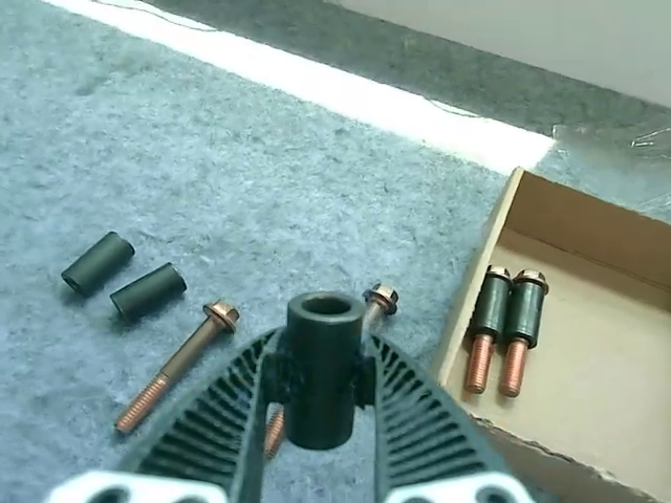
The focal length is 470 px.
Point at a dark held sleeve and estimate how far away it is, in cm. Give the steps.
Position in the image: (326, 362)
Opposite edges: (309, 449), (325, 291)
Span in pixels = sqrt((325 - 309)**2 + (449 - 291)**2) = 159 px
Actual span ~ 3.7 cm
Depth = focal length * actual span / span in pixels = 470 * 3.7 / 159 = 10.9 cm
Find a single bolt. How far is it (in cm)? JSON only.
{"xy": [179, 362], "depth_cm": 22.9}
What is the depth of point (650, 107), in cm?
42.6
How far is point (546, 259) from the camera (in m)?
0.30
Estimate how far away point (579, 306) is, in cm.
28.3
